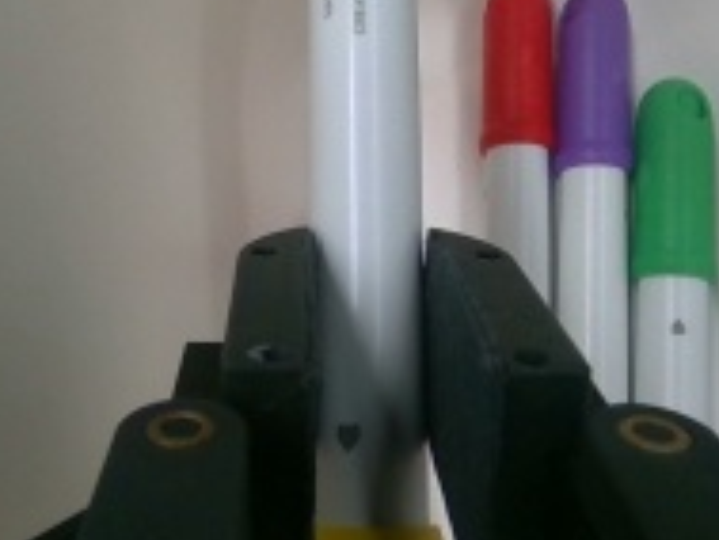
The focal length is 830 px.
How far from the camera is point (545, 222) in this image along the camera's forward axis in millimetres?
185

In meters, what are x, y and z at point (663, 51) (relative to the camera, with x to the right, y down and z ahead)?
(0.071, -0.052, 0.200)

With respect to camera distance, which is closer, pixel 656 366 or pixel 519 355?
pixel 519 355

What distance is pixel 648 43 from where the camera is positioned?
0.20 meters

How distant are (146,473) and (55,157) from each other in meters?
0.05

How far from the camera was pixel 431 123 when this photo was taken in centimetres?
20.7

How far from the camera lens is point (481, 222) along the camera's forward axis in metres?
0.20

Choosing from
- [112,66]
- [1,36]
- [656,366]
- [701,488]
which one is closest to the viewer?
[701,488]

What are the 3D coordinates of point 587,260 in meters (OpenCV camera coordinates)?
(0.048, -0.002, 0.181)

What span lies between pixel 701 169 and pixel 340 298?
0.12 metres

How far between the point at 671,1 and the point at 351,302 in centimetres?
14.4

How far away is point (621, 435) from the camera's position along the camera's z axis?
0.07 m

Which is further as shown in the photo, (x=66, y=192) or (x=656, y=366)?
(x=656, y=366)

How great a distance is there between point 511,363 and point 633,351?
4.53 inches

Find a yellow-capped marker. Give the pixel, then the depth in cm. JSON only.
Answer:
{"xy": [367, 138], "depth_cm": 10.7}

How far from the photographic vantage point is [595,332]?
17.8 cm

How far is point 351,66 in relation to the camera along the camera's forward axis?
0.364 ft

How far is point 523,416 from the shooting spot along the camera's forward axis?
7.4 cm
